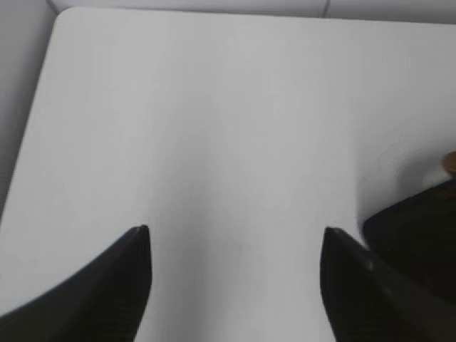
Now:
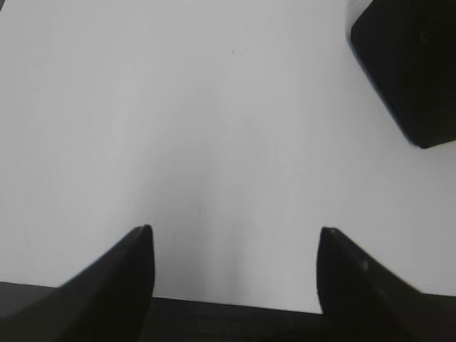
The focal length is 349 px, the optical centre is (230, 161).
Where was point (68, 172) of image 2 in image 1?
out of view
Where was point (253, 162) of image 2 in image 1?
out of view
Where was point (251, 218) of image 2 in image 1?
out of view
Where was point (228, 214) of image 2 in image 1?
out of view
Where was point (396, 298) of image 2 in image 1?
on the gripper
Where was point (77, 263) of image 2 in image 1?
out of view
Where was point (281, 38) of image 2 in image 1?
[257, 239]
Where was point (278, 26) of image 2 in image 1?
[253, 222]
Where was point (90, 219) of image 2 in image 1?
out of view
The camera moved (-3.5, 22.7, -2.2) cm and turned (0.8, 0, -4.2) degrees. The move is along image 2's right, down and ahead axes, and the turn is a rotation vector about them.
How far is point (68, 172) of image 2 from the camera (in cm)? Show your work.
Same point in image 1: out of view, so can't triangulate
Depth ≈ 32.7 cm
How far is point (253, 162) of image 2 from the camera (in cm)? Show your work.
Same point in image 1: out of view, so can't triangulate
Depth ≈ 33.2 cm
